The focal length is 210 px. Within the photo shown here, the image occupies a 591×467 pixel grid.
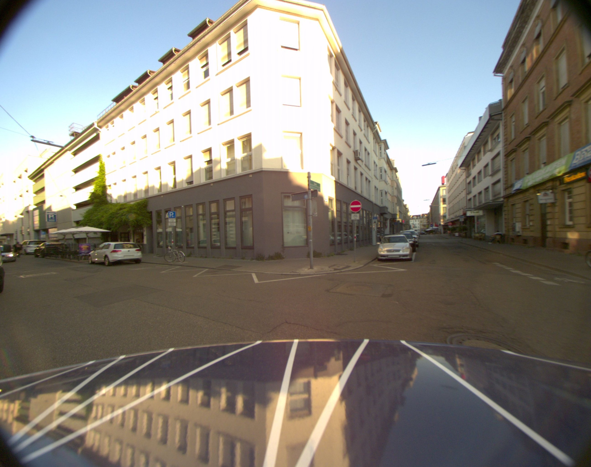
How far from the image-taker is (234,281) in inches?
301

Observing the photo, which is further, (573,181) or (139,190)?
(139,190)

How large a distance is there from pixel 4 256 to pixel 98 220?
16229 millimetres

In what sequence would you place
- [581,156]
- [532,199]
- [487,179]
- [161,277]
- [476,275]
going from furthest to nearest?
[487,179] > [532,199] > [581,156] > [161,277] > [476,275]

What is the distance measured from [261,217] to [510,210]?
73.7 ft

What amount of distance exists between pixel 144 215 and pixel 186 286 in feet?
50.3

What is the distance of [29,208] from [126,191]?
46.8m

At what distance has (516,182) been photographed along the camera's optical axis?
679 inches

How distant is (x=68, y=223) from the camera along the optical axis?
99.6 feet

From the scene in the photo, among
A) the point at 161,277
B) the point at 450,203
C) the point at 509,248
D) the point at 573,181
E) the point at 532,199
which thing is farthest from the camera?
the point at 450,203

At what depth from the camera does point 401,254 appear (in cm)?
1048

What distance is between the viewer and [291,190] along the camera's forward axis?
1201cm

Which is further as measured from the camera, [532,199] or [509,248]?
[509,248]

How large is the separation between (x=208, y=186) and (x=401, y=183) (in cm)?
6549

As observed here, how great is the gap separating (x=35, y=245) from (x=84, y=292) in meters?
33.7

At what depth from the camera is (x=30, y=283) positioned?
29.3ft

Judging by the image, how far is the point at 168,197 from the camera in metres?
16.7

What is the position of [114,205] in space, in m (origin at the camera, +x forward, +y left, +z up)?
(21.43, 18.84, 3.11)

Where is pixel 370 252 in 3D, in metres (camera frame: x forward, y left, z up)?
(15.83, -5.66, -1.31)

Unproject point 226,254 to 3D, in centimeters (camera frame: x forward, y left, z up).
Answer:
(1348, 458, -123)

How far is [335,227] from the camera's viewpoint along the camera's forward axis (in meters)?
14.2

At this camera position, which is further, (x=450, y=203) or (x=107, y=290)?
(x=450, y=203)

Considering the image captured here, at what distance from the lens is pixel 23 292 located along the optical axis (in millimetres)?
7312
